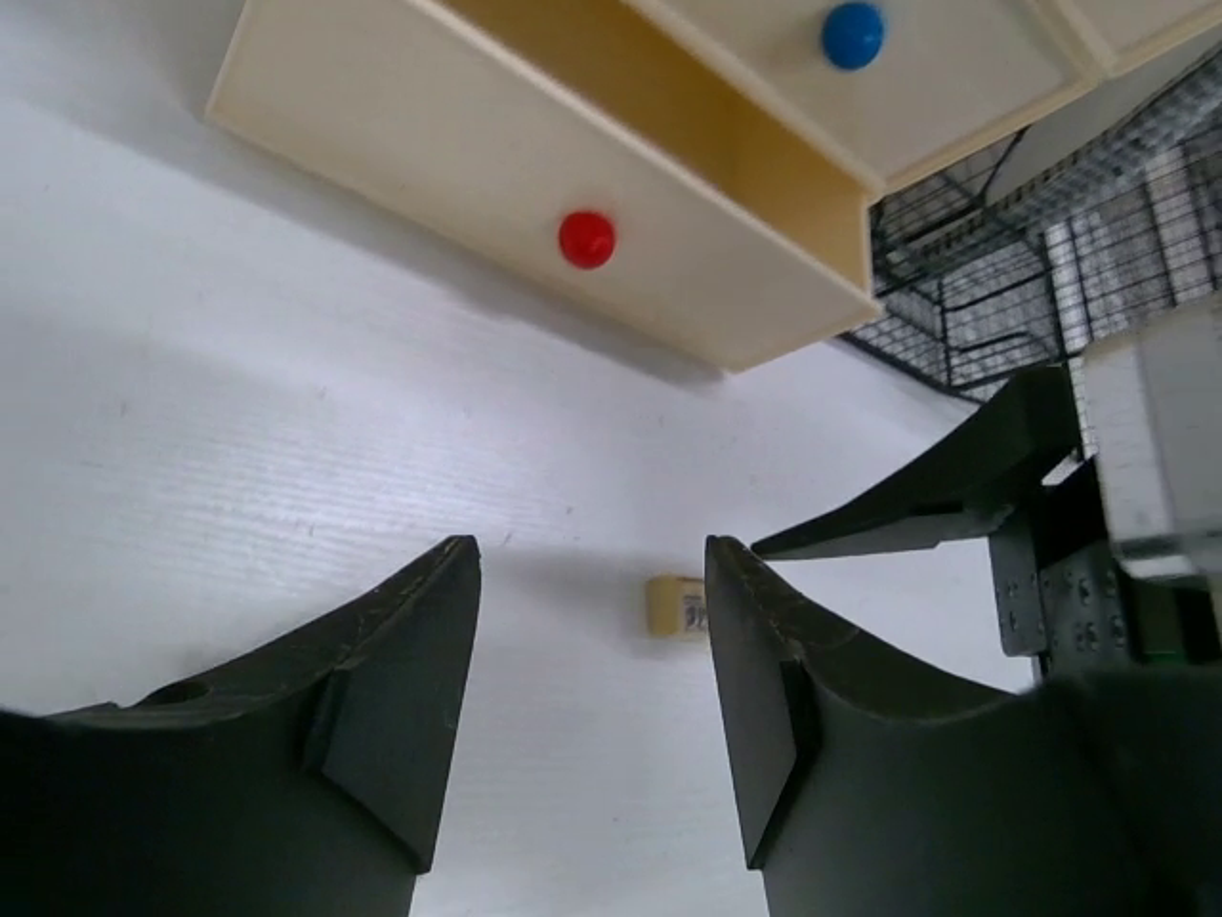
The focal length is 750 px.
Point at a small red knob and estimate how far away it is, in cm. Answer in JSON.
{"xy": [587, 234], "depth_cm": 24.0}
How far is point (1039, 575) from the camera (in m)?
0.206
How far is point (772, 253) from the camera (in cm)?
25.1
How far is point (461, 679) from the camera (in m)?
0.132
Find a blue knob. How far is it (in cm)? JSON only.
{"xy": [854, 27], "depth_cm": 22.3}
